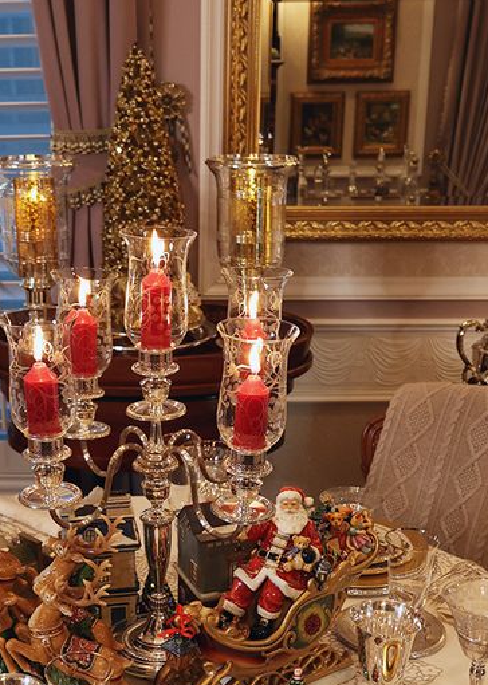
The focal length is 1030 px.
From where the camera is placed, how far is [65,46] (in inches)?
114

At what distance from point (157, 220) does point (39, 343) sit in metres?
1.52

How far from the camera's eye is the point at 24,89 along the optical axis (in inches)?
121

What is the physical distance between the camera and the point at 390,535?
1.82 m

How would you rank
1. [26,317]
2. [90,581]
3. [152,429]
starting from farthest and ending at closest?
[26,317] → [152,429] → [90,581]

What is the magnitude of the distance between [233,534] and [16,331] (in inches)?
16.8

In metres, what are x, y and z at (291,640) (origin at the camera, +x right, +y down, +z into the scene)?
(0.06, 0.40, 1.37)

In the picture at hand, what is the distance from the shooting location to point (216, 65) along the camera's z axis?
2.98 metres

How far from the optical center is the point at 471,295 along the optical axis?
10.4 feet

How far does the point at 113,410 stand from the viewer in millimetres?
2508

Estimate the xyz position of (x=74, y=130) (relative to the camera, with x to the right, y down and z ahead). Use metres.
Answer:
(-0.49, -0.60, 2.95)

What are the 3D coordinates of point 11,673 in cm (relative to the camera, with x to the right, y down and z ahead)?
(-28, 41, 121)

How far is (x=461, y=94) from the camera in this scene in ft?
9.91

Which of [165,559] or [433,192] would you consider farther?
[433,192]

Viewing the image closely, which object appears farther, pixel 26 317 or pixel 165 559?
pixel 26 317

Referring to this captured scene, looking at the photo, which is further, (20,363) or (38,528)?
(38,528)

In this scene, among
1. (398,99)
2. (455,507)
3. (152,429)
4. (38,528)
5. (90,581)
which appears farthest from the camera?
(398,99)

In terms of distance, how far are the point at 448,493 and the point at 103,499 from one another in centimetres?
83

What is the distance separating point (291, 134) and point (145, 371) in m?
1.76

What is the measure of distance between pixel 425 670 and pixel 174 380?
113 centimetres

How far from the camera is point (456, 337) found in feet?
10.3

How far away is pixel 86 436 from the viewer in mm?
1406

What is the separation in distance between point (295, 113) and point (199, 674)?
2008 millimetres
